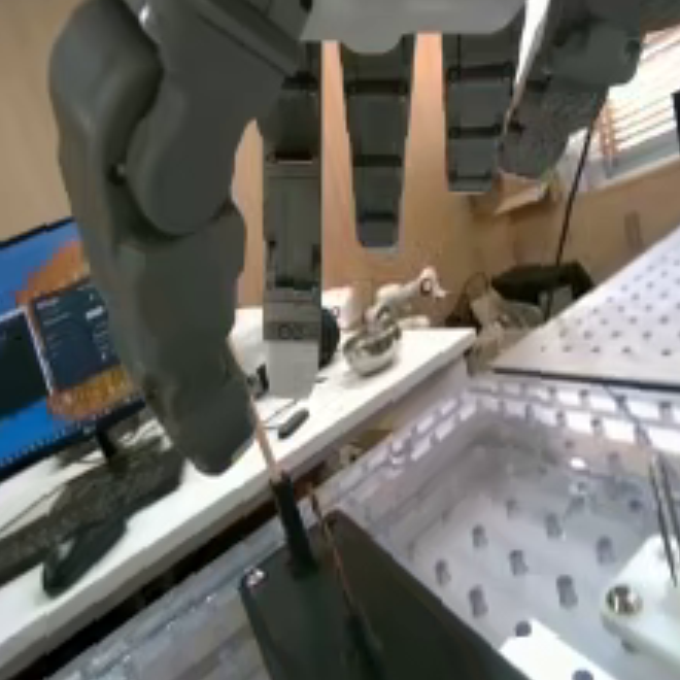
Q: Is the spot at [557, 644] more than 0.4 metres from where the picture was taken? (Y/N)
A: N
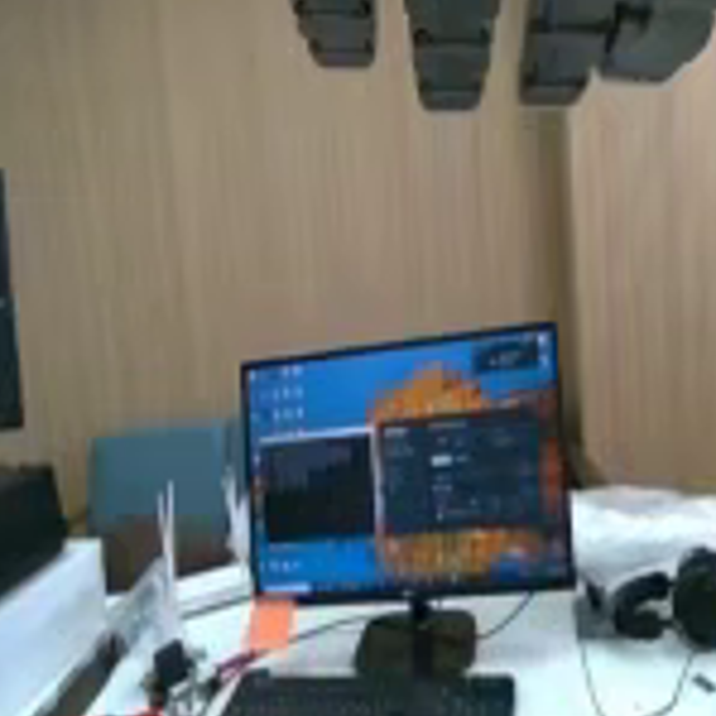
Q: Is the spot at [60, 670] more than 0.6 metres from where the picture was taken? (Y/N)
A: Y
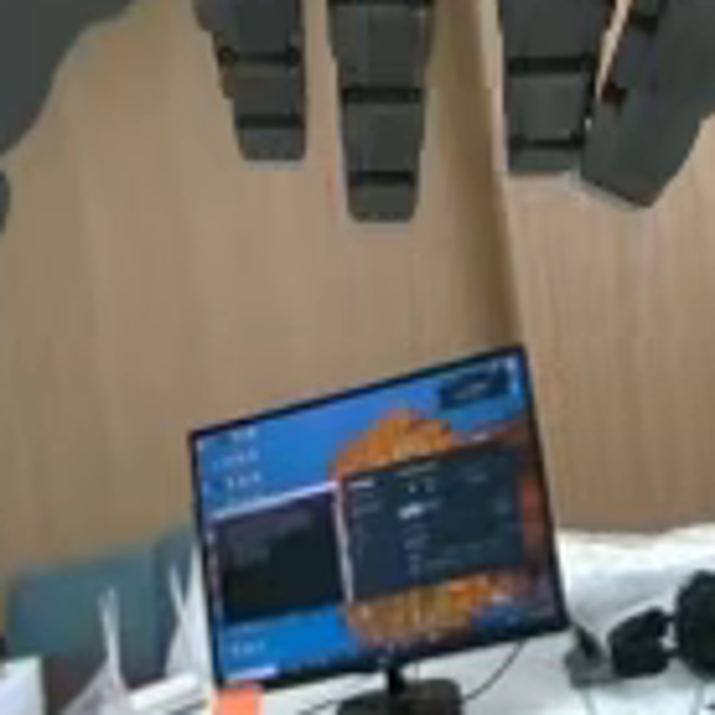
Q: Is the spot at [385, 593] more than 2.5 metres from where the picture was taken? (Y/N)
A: N
